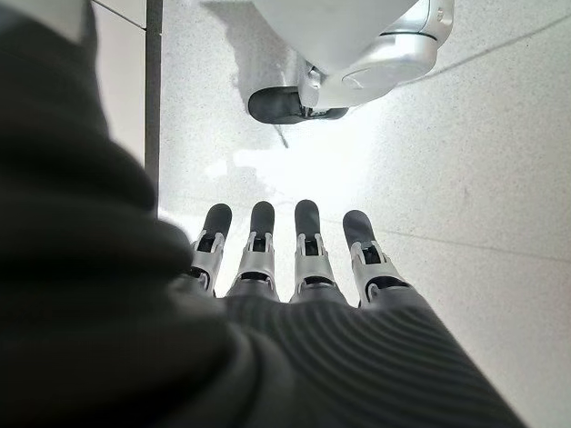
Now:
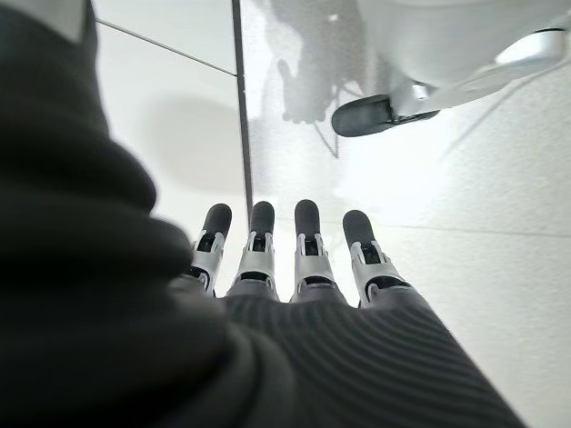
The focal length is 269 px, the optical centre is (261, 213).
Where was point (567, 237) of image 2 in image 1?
[430, 240]
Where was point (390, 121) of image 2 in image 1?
[301, 114]
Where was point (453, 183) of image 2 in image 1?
[348, 182]
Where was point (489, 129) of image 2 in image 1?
[382, 138]
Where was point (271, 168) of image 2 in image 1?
[182, 142]
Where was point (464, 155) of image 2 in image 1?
[359, 158]
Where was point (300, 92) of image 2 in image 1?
[219, 66]
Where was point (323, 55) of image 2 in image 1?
[246, 33]
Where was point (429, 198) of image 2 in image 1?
[327, 194]
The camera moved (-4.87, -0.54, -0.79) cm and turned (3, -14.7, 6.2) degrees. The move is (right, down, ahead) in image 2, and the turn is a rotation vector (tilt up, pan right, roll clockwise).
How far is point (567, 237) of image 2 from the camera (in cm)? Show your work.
Same point in image 1: (430, 240)
Lens distortion: too large to triangulate
Depth ≈ 44.9 cm
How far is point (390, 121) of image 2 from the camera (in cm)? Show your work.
Same point in image 1: (301, 114)
Lens distortion: small
Corrected for the turn = (301, 114) rotated by (-3, 14.7, -6.2) degrees = (363, 116)
Shift in x = 363 − 390 = -27 px
Pixels from centre = 363 − 261 = 102 px
Depth = (focal length × move right − pixels from centre × move ahead) ÷ shift = (269 × (-4.87) − 102 × (-0.79)) ÷ (-27) = (-1310.03 − (-80.58)) ÷ (-27) = -1229.45 ÷ (-27) = 45.5 cm
